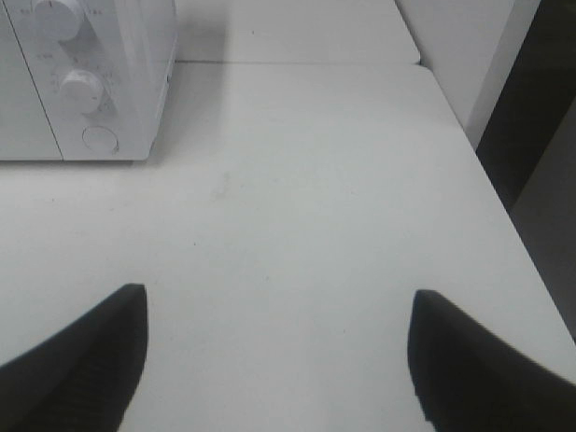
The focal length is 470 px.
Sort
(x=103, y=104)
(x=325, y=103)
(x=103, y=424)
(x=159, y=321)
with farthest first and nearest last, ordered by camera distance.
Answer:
(x=325, y=103), (x=103, y=104), (x=159, y=321), (x=103, y=424)

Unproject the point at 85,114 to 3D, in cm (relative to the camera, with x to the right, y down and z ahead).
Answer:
(-20.2, -10.1, 46.3)

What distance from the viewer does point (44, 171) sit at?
1.685 ft

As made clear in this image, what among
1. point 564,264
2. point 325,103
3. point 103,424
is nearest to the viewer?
point 103,424

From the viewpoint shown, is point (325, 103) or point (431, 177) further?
point (325, 103)

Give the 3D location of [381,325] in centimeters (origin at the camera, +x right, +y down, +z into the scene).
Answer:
(7.9, 9.2, 40.0)

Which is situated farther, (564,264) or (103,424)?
(564,264)

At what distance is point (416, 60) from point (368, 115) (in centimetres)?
16.7

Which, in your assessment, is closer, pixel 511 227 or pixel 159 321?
pixel 159 321

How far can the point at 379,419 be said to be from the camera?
34.7 cm

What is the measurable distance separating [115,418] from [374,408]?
29.0 cm

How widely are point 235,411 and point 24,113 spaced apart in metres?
0.349

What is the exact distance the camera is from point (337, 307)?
410 millimetres

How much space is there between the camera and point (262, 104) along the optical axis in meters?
0.615

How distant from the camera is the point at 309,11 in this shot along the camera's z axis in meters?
0.801

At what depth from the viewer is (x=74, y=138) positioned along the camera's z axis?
0.484 m

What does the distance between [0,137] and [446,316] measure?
512mm

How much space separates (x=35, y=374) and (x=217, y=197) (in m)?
0.424

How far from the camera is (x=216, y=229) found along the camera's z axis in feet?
1.528

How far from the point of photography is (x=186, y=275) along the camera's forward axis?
427 mm

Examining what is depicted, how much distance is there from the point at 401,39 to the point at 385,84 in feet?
0.432

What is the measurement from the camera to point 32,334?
1.257ft

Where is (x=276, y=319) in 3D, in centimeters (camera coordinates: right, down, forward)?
(-1.0, 8.8, 39.9)
